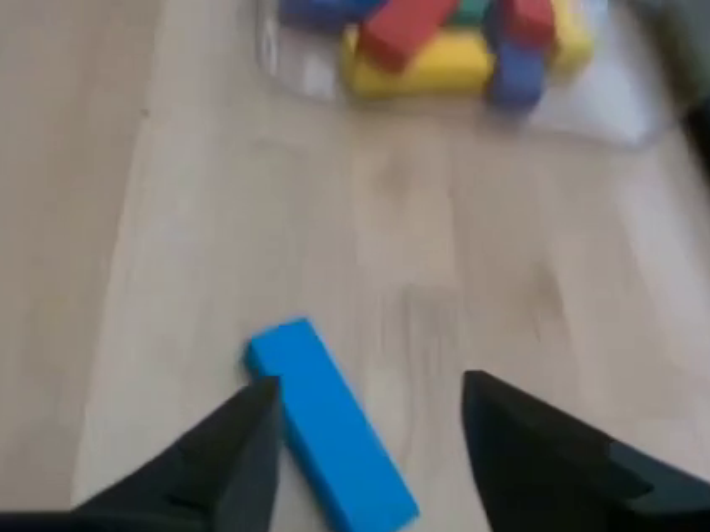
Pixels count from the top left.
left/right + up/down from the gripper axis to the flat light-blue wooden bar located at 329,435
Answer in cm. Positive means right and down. [-0.7, 4.5]
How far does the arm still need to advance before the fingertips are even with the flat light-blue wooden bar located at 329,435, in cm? 5.3
